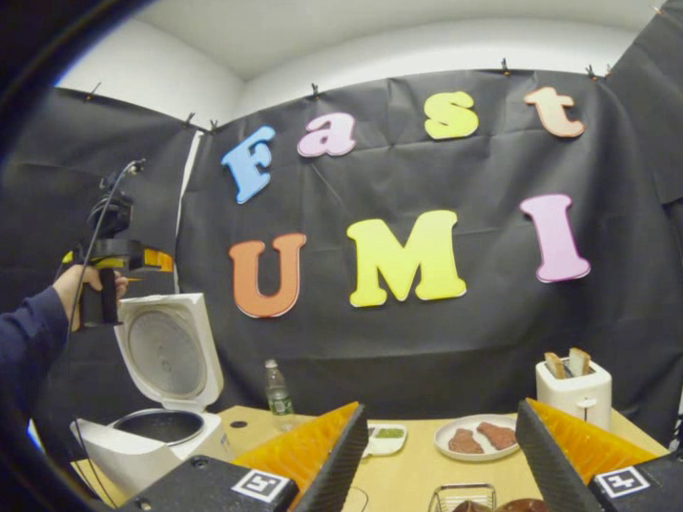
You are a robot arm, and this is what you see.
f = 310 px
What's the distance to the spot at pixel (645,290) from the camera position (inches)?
22.9 in
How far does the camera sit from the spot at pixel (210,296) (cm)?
108.0 cm
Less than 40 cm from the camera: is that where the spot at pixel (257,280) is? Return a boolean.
false
